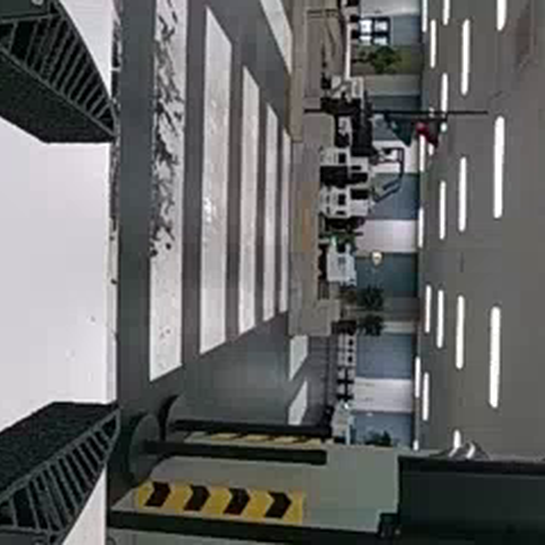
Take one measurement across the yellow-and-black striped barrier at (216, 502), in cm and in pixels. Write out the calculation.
Physical size ~ 76.2 cm
Edge pixels: (136, 496), (302, 509)
Size in the image = sqrt((302 - 136)**2 + (509 - 496)**2) = 167 px
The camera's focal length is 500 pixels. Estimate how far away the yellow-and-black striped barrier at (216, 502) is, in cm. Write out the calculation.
Distance = focal length * physical size / size in the image = 500 * 76.2 / 167 = 228.1 cm
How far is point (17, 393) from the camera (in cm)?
44.7
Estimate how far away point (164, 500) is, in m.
2.24
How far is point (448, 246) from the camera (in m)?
9.60
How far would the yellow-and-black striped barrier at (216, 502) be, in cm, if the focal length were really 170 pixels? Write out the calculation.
Distance = focal length * physical size / size in the image = 170 * 76.2 / 167 = 77.6 cm
